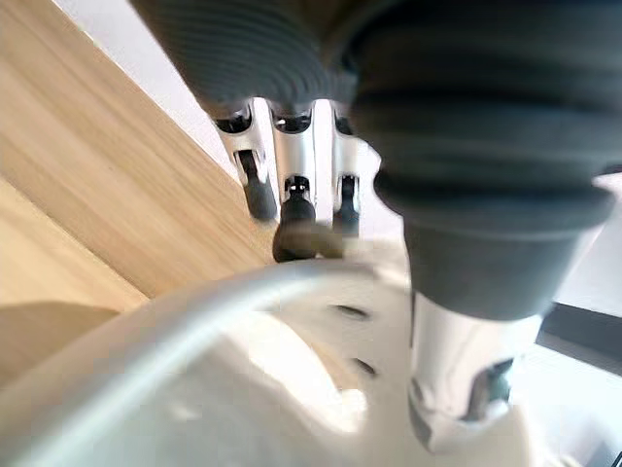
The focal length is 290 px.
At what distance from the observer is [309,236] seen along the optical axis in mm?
118

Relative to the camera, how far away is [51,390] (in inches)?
2.59

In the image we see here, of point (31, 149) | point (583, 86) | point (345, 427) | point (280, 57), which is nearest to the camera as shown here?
point (583, 86)

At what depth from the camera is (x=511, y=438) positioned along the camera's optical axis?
0.324ft

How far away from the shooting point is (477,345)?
2.58 inches

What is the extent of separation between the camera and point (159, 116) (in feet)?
0.379

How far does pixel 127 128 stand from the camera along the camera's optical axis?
11.1 cm

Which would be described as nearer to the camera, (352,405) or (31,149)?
(31,149)

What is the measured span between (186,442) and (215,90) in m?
0.098

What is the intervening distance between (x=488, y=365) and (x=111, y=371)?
89 mm

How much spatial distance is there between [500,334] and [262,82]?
0.258 feet

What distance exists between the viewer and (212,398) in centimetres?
10.2

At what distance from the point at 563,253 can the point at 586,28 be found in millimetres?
35

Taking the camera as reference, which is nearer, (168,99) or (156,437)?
(156,437)

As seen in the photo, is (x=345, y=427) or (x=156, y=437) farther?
(x=345, y=427)

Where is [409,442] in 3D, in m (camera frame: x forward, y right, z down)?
(0.122, 0.037, 0.083)

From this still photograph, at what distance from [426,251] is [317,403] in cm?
9.8

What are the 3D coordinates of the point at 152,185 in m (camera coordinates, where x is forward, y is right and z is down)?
(0.114, -0.065, -0.022)

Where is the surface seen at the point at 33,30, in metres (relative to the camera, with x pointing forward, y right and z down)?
(0.101, -0.101, -0.074)

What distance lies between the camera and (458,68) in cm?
4.3

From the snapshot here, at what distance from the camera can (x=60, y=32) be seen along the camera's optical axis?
10.4cm

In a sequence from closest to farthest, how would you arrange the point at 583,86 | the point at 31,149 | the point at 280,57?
the point at 583,86, the point at 280,57, the point at 31,149
